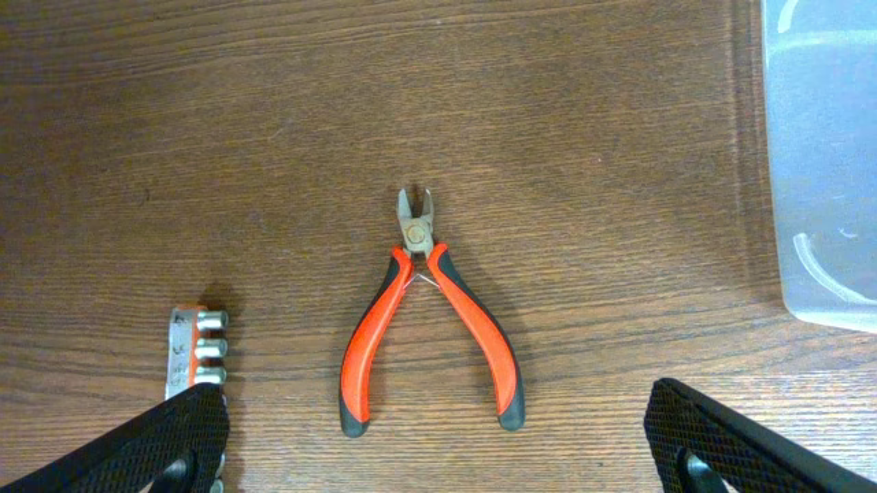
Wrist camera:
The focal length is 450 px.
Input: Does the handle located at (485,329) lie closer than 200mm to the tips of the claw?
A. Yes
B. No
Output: A
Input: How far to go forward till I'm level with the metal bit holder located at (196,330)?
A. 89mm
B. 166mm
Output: A
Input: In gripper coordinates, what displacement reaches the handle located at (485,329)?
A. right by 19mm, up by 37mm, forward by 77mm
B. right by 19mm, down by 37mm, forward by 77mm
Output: B
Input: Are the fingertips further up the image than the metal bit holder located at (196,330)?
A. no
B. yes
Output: A
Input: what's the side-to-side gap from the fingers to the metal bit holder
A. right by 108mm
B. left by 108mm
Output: B
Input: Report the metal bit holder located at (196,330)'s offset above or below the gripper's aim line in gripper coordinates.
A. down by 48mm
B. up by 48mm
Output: A
